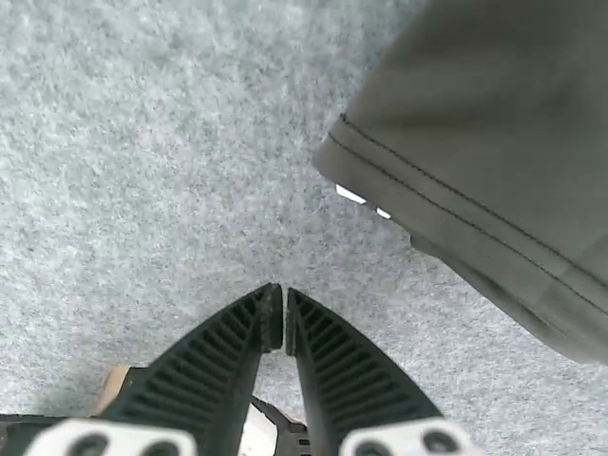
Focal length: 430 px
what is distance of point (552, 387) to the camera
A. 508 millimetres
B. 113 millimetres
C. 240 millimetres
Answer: C. 240 millimetres
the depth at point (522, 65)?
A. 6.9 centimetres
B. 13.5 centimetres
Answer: B. 13.5 centimetres
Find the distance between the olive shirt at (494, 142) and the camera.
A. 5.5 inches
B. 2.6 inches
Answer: A. 5.5 inches
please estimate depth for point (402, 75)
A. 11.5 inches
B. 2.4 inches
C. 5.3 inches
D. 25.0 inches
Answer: C. 5.3 inches
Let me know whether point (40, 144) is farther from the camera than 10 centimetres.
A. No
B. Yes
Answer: B. Yes
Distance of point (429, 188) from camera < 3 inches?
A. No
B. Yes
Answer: A. No
